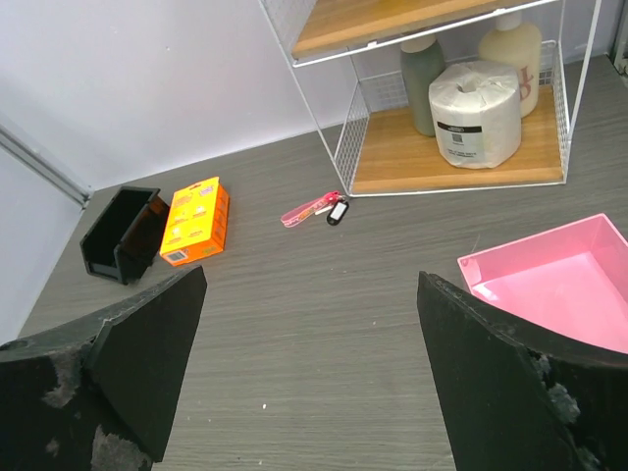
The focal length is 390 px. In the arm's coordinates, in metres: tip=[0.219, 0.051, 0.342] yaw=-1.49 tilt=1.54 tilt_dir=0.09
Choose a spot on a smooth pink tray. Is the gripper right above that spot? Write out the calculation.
Smooth pink tray: at (559, 279)
Spot straight below the gripper: (440, 436)
Error right in the image ≈ 0.160 m
Error up in the image ≈ 0.147 m
Image right, in the arm's axes = (cos(yaw), sin(yaw)) = (cos(-1.49), sin(-1.49)) = (0.081, -0.997)
Image up, in the arm's axes = (-sin(yaw), cos(yaw)) = (0.997, 0.081)
Move = error right × image right + error up × image up = 0.160 × (0.081, -0.997) + 0.147 × (0.997, 0.081) = (0.160, -0.148) m
Goal = tip + move = (0.219, 0.051) + (0.160, -0.148) = (0.379, -0.097) m
Distance to move = √(0.160² + (-0.148)²) = 0.218 m
Lined up (within 0.02 m)? 0.218 ≥ 0.02, so no
